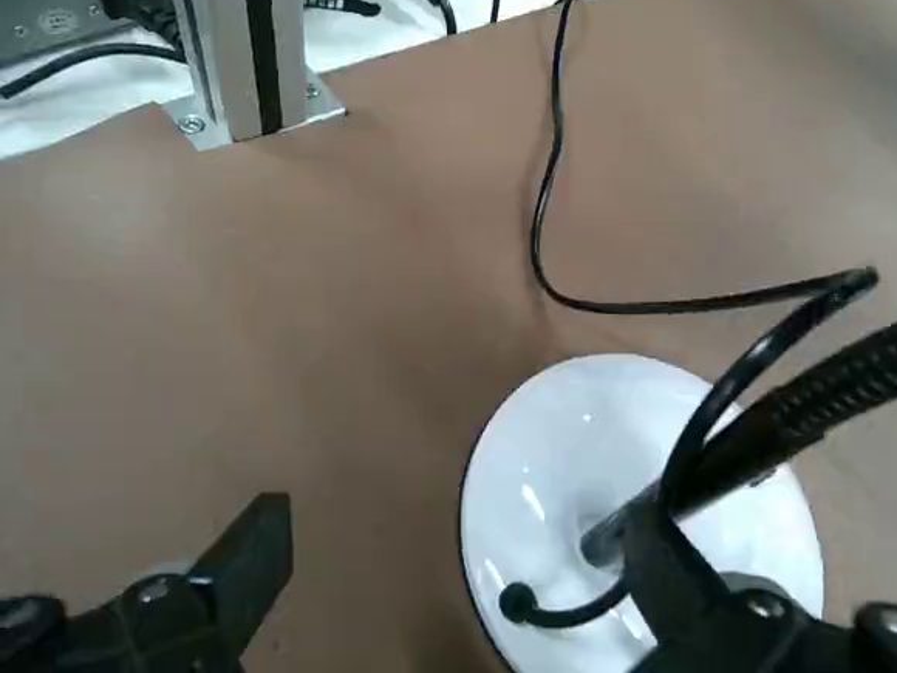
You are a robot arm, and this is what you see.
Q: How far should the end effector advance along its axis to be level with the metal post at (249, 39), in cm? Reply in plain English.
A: Along where the gripper points, the separation between its tips and the metal post at (249, 39) is 10.5 cm.
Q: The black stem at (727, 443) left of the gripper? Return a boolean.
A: False
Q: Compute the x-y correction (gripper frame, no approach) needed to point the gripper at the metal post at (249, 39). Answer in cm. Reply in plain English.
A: To line the gripper up with the metal post at (249, 39) in its own frame, it should move 9.5 cm left and 14.9 cm up.
